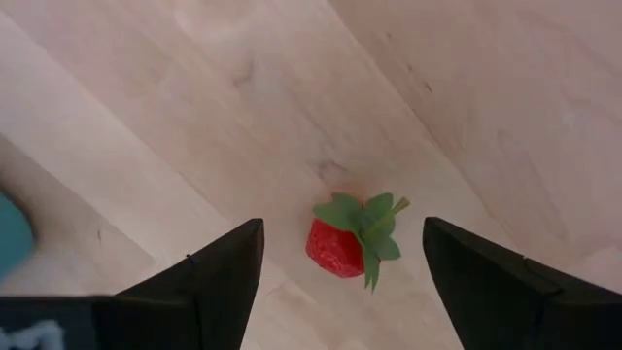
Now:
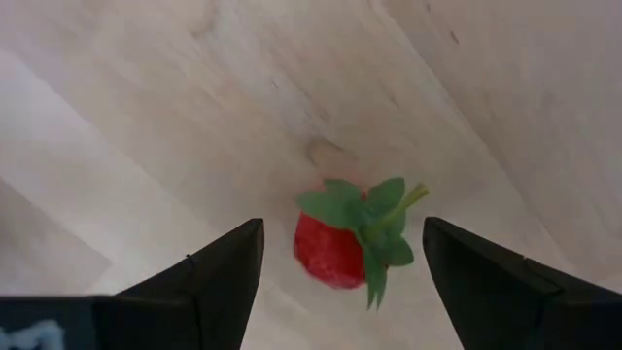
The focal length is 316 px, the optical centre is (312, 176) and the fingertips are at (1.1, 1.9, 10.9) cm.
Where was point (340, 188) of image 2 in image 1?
[345, 201]
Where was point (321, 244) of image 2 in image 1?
[329, 242]
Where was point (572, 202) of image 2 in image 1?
[524, 209]
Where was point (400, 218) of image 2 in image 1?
[390, 222]
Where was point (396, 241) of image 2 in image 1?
[386, 240]
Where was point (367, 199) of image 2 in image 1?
[365, 209]
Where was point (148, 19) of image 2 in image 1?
[201, 72]
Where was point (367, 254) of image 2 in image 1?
[365, 250]
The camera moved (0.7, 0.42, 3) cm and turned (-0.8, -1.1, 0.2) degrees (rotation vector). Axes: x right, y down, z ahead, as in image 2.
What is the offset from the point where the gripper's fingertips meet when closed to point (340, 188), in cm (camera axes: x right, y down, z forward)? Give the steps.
Same point in image 1: (345, 201)
Lens distortion: small
Corrected for the turn = (345, 201) rotated by (0.8, 1.1, -0.2) degrees = (351, 196)
Parallax in x = 351 - 340 = 11 px
Pixels from centre = 351 - 312 = 39 px
Depth = (focal length × move right - pixels from centre × move ahead) / parallax = (316 × 0.7 - 39 × 3) / 11 = (221.2 - 117) / 11 = 104.2 / 11 = 9.5 cm
Right of the camera = (x - centre x) × depth / focal length = (340 - 312) × 9.5 / 316 = 0.8 cm
Down from the camera = (y - centre y) × depth / focal length = (188 - 176) × 9.5 / 316 = 0.4 cm
Offset = (right, down, depth) - fingertips = (0.8, 0.4, 9.5) - (1.1, 1.9, 10.9) = (-0.3, -1.5, -1.4) cm
Between the fingers? no
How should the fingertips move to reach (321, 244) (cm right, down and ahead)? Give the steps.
Same point in image 1: (329, 242)
Lens distortion: small, but the point shifts too little to triangulate reliably
Estimated depth ≈ 9.1 cm
Right of the camera = (x - centre x) × depth / focal length = (321 - 312) × 9.1 / 316 = 0.3 cm
Down from the camera = (y - centre y) × depth / focal length = (244 - 176) × 9.1 / 316 = 2.0 cm
Offset = (right, down, depth) - fingertips = (0.3, 2.0, 9.1) - (1.1, 1.9, 10.9) = (-0.8, 0.1, -1.8) cm
Between the fingers? yes
